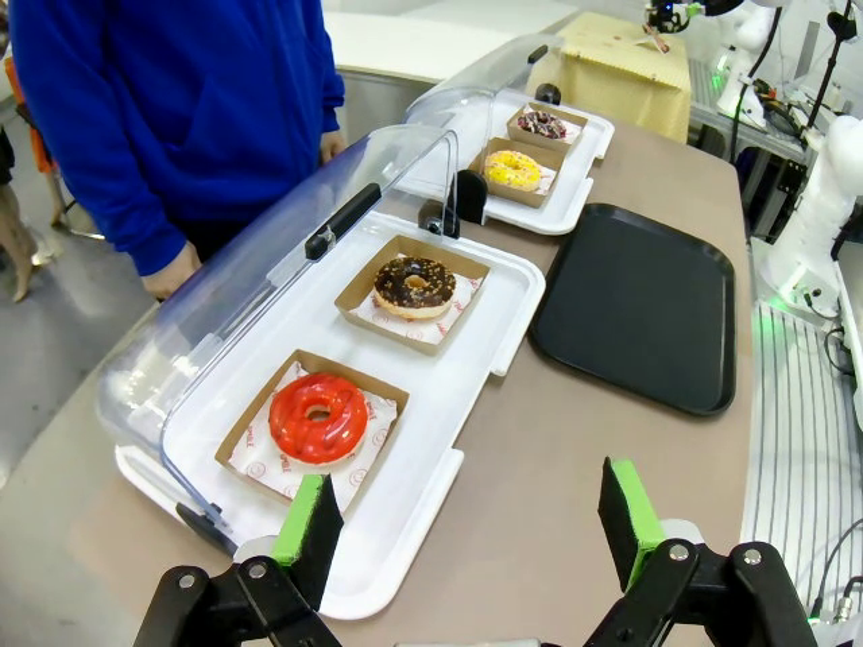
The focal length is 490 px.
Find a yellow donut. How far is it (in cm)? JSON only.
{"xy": [514, 169], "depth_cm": 74.7}
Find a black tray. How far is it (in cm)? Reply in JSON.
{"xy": [637, 309], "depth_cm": 59.4}
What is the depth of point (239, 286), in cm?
32.4
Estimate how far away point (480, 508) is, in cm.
42.1
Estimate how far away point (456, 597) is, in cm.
36.6
